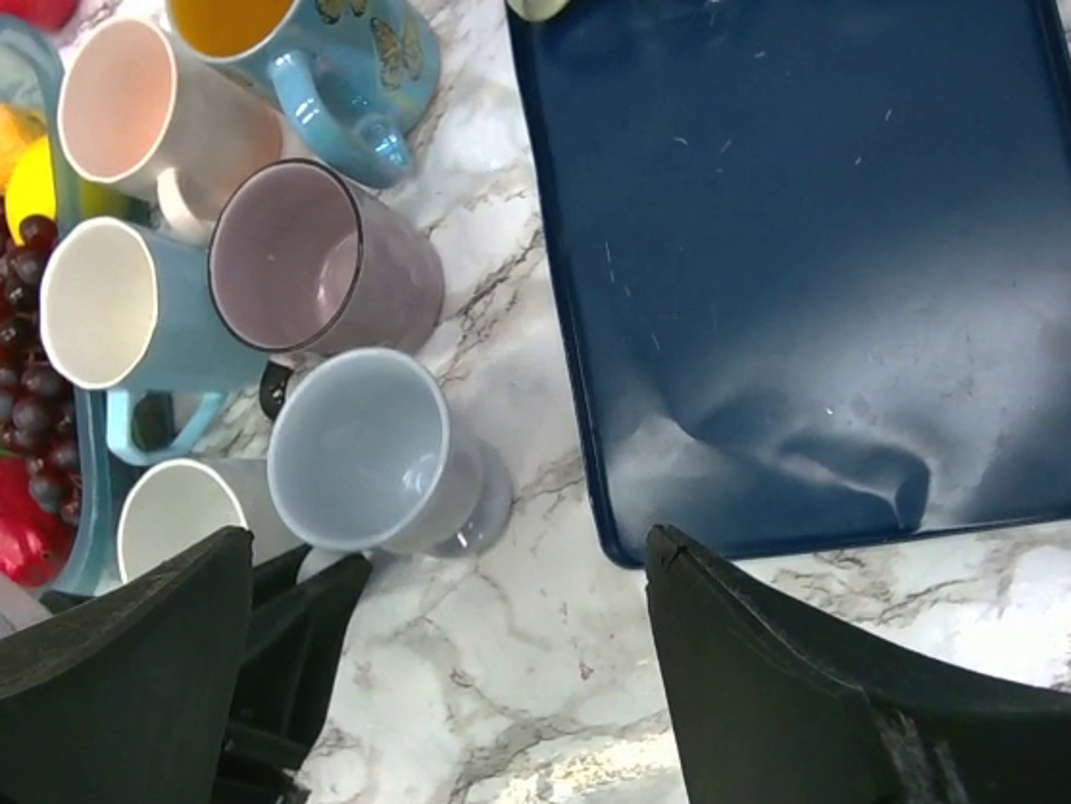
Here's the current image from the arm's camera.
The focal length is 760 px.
width across the pale blue mug at (172, 337): 8.0 centimetres.
farther from lens, the dark blue tray at (812, 183) or the dark purple-grey mug at (316, 270): The dark purple-grey mug.
the pale blue mug at (172, 337) range from camera: 35.3 centimetres.
the pale green mug at (539, 8) z-depth: 36.3 centimetres.
